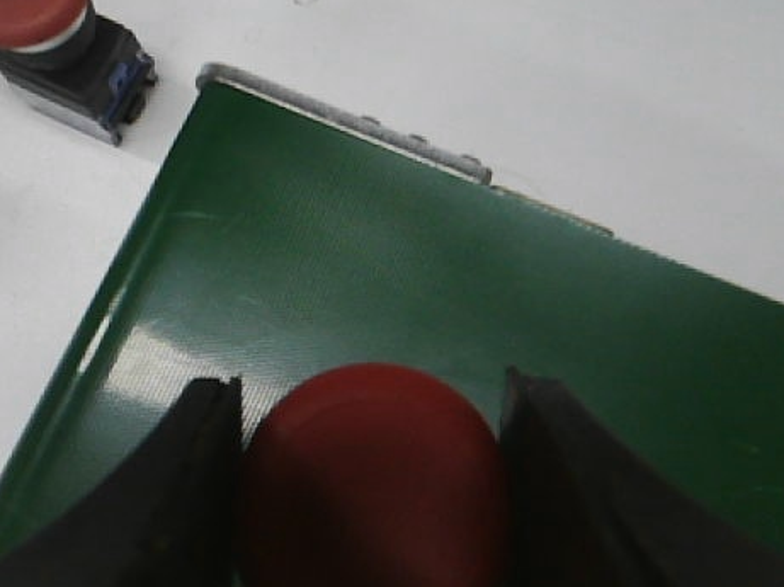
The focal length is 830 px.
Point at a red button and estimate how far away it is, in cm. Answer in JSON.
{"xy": [374, 511], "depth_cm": 11.1}
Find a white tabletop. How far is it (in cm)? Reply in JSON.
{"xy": [623, 41], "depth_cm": 29.8}
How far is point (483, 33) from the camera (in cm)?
29.8
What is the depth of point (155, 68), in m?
0.290
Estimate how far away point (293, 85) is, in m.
0.290
